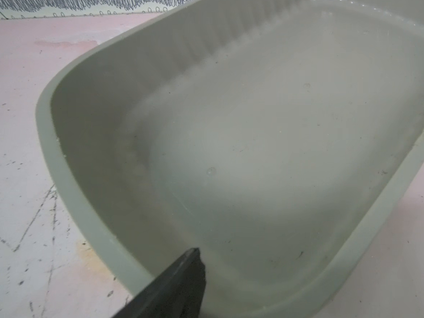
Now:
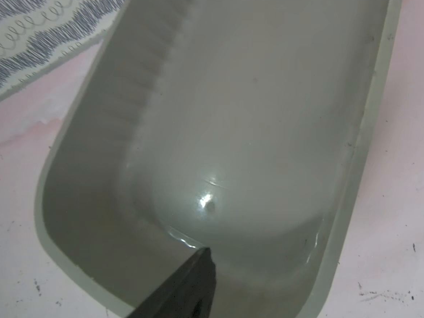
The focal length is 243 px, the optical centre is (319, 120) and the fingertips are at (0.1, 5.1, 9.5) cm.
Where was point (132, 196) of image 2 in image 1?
[137, 129]
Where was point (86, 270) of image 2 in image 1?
[69, 161]
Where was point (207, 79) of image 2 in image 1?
[259, 70]
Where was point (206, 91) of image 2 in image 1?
[254, 77]
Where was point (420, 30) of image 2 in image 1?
out of view
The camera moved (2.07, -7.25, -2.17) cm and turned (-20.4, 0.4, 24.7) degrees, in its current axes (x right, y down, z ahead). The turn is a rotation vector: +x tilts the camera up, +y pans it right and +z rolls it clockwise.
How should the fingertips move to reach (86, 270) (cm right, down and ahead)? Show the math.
Match in image 1: (69, 161)
Lens distortion: small, but non-square pixels can throw off triangulation
Depth by eye ≈ 17.3 cm
Right of the camera ≈ -16.6 cm
Down from the camera ≈ 10.0 cm
Offset = (right, down, depth) - fingertips = (-16.6, 10.0, 17.3) - (0.1, 5.1, 9.5) = (-16.7, 4.9, 7.8) cm
If I closed now, would that point be between the fingertips? no
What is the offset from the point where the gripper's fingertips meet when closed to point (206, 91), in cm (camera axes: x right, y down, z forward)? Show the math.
Match in image 1: (254, 77)
Lens distortion: small
Corrected for the turn = (254, 77) rotated by (20.4, -0.4, -24.7) degrees = (211, 18)
Shift in y = 18 - 91 = -73 px
Pixels from centre = 18 - 120 = -102 px
Depth = (focal length × move down - pixels from centre × move ahead) / shift = (243 × (-7.25) - (-102) × (-2.17)) / (-73) = (-1761.75 - 221.34) / (-73) = -1983.09 / (-73) = 27.2 cm
Right of the camera = (x - centre x) × depth / focal length = (206 - 319) × 27.2 / 243 = -12.6 cm
Down from the camera = (y - centre y) × depth / focal length = (91 - 120) × 27.2 / 243 = -3.2 cm
Offset = (right, down, depth) - fingertips = (-12.6, -3.2, 27.2) - (0.1, 5.1, 9.5) = (-12.7, -8.3, 17.7) cm
If I closed now, would that point be between the fingertips? no
